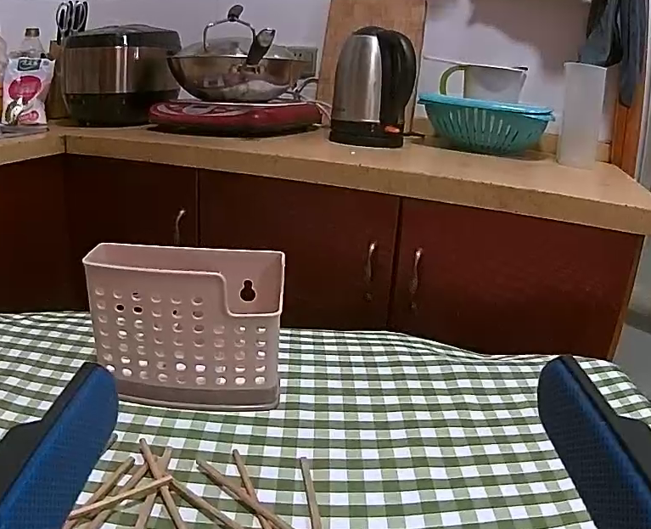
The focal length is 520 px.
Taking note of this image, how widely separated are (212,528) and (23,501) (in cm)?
31.9

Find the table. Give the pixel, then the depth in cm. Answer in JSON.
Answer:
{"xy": [450, 448], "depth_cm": 45.0}

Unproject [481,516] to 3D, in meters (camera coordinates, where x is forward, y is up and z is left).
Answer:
(0.364, -0.201, -0.122)

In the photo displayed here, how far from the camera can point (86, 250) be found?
3.434 feet

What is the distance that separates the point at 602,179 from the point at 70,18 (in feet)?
4.331

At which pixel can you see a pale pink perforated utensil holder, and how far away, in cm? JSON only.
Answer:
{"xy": [186, 329], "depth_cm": 45.5}

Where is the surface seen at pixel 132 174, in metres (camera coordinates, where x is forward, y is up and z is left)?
(0.937, 0.167, 0.368)

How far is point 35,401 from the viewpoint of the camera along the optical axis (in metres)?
0.454

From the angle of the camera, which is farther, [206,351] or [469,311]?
[469,311]

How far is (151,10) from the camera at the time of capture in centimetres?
144.0

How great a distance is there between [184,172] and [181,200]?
2.07 inches

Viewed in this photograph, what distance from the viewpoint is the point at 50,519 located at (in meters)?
0.076

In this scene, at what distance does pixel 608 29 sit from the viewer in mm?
942

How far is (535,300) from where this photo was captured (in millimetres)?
736

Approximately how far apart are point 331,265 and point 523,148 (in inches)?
18.71

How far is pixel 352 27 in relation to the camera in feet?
3.992

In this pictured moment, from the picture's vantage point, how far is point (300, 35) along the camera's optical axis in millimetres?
1302

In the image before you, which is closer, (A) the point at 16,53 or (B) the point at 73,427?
(B) the point at 73,427

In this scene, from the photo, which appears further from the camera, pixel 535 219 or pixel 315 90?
pixel 315 90
